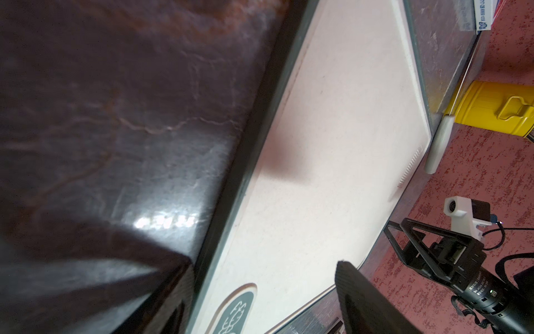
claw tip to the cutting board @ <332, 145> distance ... 81 millimetres
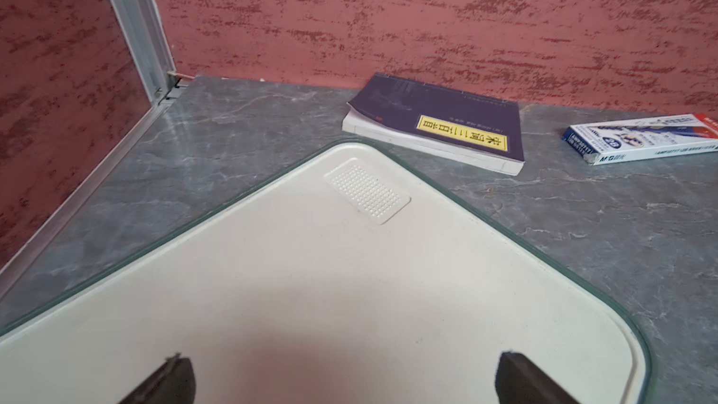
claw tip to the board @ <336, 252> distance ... 146 millimetres
